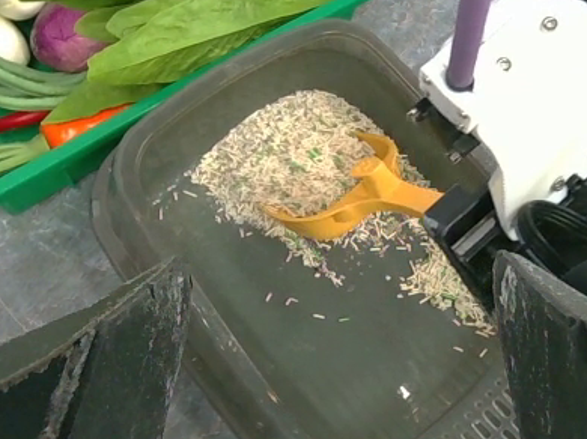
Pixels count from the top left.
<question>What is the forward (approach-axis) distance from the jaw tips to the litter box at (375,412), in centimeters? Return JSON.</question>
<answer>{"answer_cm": 7.3}</answer>
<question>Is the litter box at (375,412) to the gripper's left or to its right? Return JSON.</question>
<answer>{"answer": "right"}</answer>
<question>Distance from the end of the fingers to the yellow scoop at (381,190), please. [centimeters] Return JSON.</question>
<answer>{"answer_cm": 23.3}</answer>
